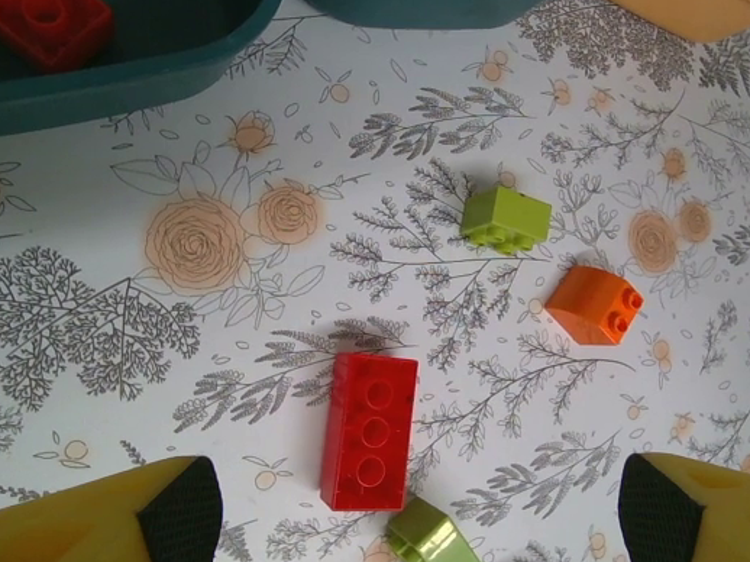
The long red lego at (x=371, y=428) or the orange lego at (x=595, y=303): which is closer to the fingertips of the gripper?
(A) the long red lego
(B) the orange lego
Answer: A
To place the orange lego at (x=595, y=303) at the light green lego at (x=433, y=548), which direction across the image would it travel, left or right?
(A) right
(B) left
Answer: B
For reaching the light green lego at (x=433, y=548), does the long red lego at (x=371, y=428) go up or down in the picture?
(A) down
(B) up
Answer: A
Hey, if I nudge the gripper 3.6cm forward, are the fingertips going to end up past the light green lego at (x=433, y=548)?
(A) No
(B) Yes
Answer: A
